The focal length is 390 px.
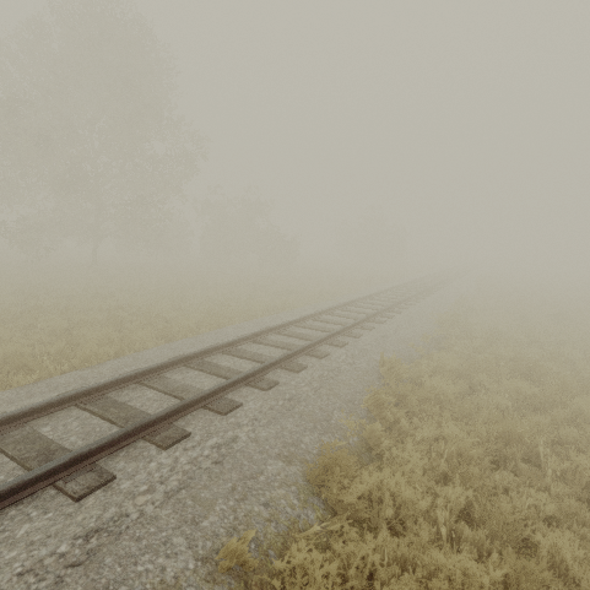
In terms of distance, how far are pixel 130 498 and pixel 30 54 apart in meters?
26.8

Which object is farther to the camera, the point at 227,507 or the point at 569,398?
the point at 569,398

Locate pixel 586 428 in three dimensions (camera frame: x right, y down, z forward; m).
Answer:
(4.99, 2.29, 7.42)

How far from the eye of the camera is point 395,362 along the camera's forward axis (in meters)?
8.89

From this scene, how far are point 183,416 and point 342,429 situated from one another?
2567 millimetres

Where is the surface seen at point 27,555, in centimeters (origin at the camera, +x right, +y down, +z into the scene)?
(-232, 224, 329)

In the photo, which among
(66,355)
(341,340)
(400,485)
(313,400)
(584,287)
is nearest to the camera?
(400,485)

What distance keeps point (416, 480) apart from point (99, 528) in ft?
12.5

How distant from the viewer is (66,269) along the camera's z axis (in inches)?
952

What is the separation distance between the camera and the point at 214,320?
12.9 metres

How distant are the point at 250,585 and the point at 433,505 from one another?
2.67 m

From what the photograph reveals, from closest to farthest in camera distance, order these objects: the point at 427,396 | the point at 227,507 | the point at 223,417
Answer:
the point at 227,507
the point at 223,417
the point at 427,396

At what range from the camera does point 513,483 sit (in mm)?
5878

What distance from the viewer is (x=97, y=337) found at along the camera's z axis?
10.2 metres

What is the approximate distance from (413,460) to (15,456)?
5.23 metres

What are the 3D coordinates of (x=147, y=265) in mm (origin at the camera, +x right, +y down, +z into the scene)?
(-11428, -2277, 29226)

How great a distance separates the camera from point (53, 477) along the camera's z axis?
413cm

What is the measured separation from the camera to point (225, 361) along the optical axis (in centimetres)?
860

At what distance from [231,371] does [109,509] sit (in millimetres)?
4030

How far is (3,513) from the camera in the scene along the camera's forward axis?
3.67 meters

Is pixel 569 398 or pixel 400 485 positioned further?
pixel 569 398

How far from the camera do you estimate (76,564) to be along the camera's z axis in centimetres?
340

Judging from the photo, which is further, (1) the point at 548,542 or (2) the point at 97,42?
(2) the point at 97,42
